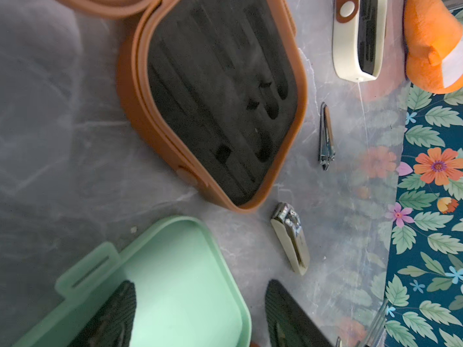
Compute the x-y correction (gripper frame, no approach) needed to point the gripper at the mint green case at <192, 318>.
To line the gripper up with the mint green case at <192, 318> in its own frame, it should move 0.007 m left and 0.043 m down.
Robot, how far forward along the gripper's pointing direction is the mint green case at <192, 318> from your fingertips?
Measured along the approach axis, the fingertips are short of the mint green case at <192, 318> by 0.014 m.
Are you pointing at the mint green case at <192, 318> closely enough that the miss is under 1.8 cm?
No.
